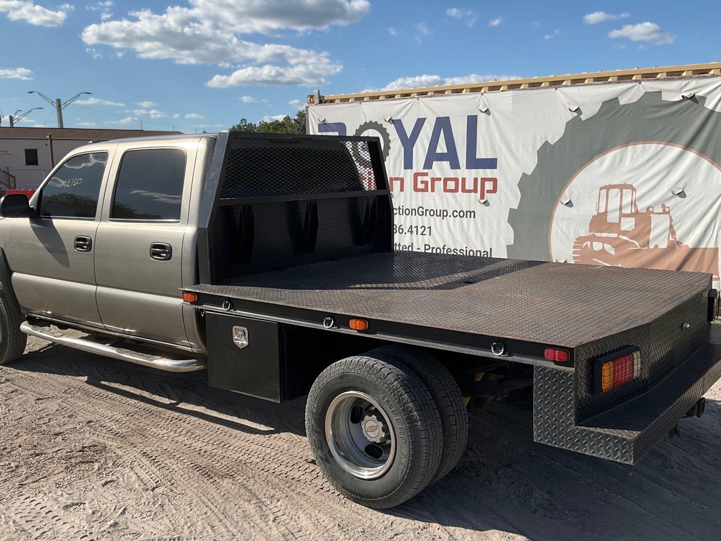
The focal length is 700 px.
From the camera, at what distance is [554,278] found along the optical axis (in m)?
5.00

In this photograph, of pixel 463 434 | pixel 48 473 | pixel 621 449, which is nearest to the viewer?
pixel 621 449

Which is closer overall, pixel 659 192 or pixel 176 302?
pixel 176 302

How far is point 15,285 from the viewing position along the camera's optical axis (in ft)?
20.3

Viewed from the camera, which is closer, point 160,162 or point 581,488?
point 581,488

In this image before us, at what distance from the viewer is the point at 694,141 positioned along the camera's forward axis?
875 centimetres

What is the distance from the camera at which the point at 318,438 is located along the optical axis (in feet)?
13.1

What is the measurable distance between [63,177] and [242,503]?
133 inches

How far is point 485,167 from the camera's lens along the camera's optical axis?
1054cm

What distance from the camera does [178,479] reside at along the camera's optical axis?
13.9 feet

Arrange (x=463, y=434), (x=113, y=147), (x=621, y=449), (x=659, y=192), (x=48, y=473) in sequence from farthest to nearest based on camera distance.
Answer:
(x=659, y=192)
(x=113, y=147)
(x=48, y=473)
(x=463, y=434)
(x=621, y=449)

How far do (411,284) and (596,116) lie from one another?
19.5 ft

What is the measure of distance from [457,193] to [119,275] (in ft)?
22.1

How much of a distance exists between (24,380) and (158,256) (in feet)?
7.46

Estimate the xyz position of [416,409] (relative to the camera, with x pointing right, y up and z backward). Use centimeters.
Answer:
(28, -70, -351)

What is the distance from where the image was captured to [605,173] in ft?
31.2

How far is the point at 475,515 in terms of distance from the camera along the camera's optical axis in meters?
3.77

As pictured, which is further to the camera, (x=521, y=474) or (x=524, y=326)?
(x=521, y=474)

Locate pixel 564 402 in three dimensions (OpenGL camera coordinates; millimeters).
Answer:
(902, -582, -3089)

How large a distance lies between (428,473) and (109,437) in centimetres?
248

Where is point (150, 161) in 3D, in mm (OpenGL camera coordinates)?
(-1553, 805, -5168)

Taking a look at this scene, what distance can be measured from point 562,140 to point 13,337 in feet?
24.0

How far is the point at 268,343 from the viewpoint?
4.17m
